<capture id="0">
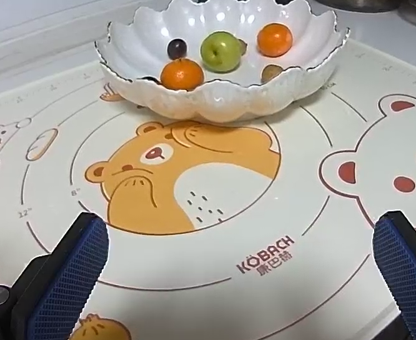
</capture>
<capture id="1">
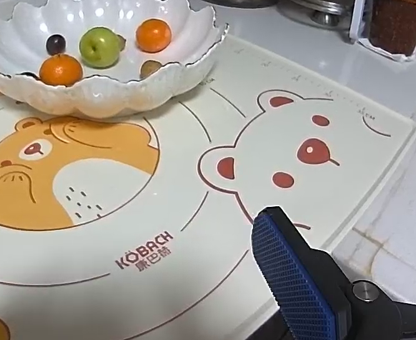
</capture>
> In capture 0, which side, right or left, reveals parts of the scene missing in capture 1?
left
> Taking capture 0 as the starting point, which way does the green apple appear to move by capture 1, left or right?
left
